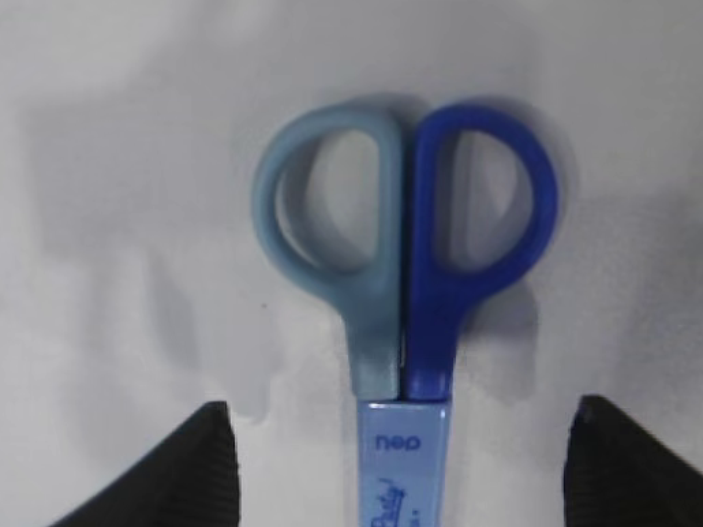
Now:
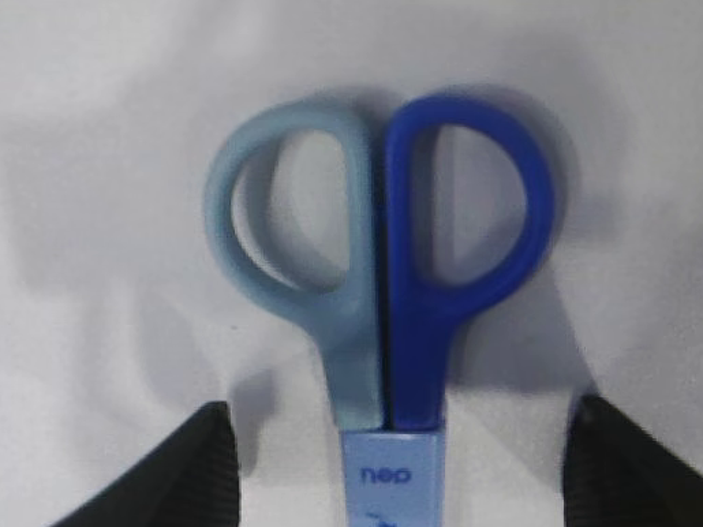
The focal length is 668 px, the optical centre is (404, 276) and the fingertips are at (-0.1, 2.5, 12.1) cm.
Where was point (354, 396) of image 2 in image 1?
[373, 369]
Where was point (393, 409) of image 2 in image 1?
[408, 382]
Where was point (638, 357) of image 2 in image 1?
[622, 341]
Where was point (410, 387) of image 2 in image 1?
[424, 361]
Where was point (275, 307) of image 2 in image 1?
[307, 286]
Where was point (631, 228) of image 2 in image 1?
[621, 225]
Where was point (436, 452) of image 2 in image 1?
[444, 422]
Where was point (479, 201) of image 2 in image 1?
[491, 198]
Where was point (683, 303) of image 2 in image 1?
[662, 294]
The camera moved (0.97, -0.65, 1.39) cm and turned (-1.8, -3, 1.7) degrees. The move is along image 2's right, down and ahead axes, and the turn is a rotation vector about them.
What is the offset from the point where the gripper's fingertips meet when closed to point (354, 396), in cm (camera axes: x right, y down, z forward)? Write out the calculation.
Match in image 1: (373, 369)
Lens distortion: small
Corrected for the turn = (373, 369) rotated by (1.8, 3, -1.7) degrees = (410, 348)
Parallax in x = 410 - 354 = 56 px
Pixels from centre = 410 - 404 = 6 px
Depth = (focal length * move right - pixels from centre * move ahead) / parallax = (668 * 0.97 - 6 * 1.39) / 56 = (647.96 - 8.34) / 56 = 639.62 / 56 = 11.4 cm
Right of the camera = (x - centre x) * depth / focal length = (354 - 404) * 11.4 / 668 = -0.9 cm
Down from the camera = (y - centre y) * depth / focal length = (396 - 276) * 11.4 / 668 = 2.0 cm
From the fingertips = (right, down, depth) - fingertips = (-0.9, 2.0, 11.4) - (-0.1, 2.5, 12.1) = (-0.8, -0.5, -0.7) cm
Between the fingers? yes
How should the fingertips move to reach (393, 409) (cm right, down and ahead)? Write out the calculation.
Match in image 1: (408, 382)
Lens distortion: small
Corrected for the turn = (408, 382) rotated by (1.8, 3, -1.7) degrees = (446, 360)
Parallax in x = 446 - 393 = 53 px
Pixels from centre = 446 - 404 = 42 px
Depth = (focal length * move right - pixels from centre * move ahead) / parallax = (668 * 0.97 - 42 * 1.39) / 53 = (647.96 - 58.38) / 53 = 589.58 / 53 = 11.1 cm
Right of the camera = (x - centre x) * depth / focal length = (393 - 404) * 11.1 / 668 = -0.2 cm
Down from the camera = (y - centre y) * depth / focal length = (409 - 276) * 11.1 / 668 = 2.2 cm
From the fingertips = (right, down, depth) - fingertips = (-0.2, 2.2, 11.1) - (-0.1, 2.5, 12.1) = (-0.1, -0.3, -1.0) cm
Between the fingers? yes
